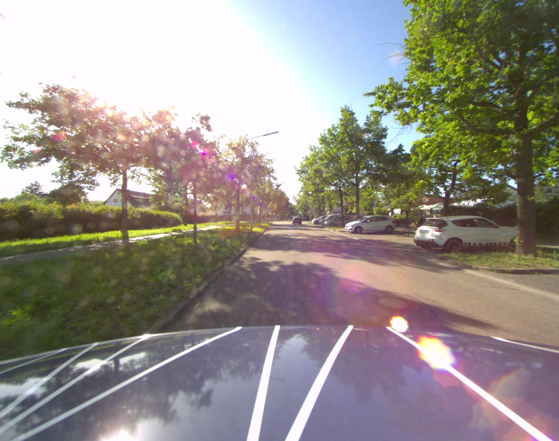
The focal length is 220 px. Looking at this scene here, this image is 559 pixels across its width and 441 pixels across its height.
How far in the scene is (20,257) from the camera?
774 cm

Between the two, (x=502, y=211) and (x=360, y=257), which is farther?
(x=502, y=211)

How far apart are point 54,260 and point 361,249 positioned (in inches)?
486

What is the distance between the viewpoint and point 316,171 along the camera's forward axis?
73.4 feet

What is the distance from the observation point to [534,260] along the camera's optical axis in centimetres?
688

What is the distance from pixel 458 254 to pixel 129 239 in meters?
16.9

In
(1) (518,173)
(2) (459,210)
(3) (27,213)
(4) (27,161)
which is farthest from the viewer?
(2) (459,210)

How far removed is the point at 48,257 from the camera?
25.7 ft

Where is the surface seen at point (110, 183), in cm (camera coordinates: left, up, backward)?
(1423, 314, -1799)

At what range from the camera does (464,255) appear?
9.20m

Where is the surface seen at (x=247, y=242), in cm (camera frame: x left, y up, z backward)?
(186, -128, -1269)

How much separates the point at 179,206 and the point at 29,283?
56654mm

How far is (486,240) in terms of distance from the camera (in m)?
8.66

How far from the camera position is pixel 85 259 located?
6706 millimetres

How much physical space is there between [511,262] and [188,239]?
14332 millimetres

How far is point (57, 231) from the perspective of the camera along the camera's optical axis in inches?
580

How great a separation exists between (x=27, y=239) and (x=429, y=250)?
2204 centimetres

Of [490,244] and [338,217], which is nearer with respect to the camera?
[490,244]

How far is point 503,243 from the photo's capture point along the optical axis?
8.68 meters

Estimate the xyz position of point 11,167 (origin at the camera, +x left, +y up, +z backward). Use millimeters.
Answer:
(15538, 3093, -12370)

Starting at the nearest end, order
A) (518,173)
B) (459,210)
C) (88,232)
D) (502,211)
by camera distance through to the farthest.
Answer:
(518,173) → (502,211) → (88,232) → (459,210)

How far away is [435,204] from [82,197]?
3686 cm

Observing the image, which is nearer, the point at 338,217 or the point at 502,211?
the point at 502,211
